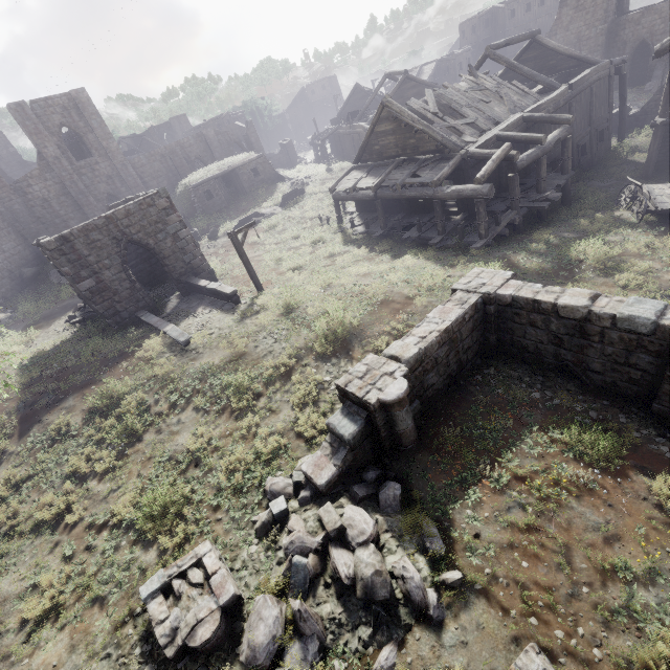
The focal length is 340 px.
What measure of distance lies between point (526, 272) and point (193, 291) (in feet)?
55.3

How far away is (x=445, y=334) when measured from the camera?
866cm

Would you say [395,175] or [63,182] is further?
[63,182]

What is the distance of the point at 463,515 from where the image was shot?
6766 mm

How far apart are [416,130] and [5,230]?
32.4 meters

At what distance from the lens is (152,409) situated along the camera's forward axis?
11453 millimetres

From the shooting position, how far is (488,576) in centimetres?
587

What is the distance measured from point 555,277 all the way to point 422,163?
9637 millimetres

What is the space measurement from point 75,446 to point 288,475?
25.3 feet

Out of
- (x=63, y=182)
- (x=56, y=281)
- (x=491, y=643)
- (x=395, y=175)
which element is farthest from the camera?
(x=63, y=182)

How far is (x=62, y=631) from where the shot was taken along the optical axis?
21.2 ft

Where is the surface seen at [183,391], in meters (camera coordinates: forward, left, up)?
(11.80, 5.33, -1.97)

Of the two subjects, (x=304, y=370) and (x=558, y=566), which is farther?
(x=304, y=370)

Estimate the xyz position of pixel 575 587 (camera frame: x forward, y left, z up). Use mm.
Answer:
(5504, -3947, -4154)

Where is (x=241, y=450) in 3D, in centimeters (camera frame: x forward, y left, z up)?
(925, 259, -319)

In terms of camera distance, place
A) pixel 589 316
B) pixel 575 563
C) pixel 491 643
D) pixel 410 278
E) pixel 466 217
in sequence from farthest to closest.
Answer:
pixel 466 217 → pixel 410 278 → pixel 589 316 → pixel 575 563 → pixel 491 643

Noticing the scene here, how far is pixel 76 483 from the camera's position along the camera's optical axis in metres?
9.69

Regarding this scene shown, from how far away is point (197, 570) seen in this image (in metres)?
6.52

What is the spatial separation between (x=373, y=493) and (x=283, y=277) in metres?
14.1

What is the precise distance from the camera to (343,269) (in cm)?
1812

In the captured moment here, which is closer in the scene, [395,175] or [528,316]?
[528,316]

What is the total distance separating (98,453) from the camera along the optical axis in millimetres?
10461

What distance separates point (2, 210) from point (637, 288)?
4132 centimetres
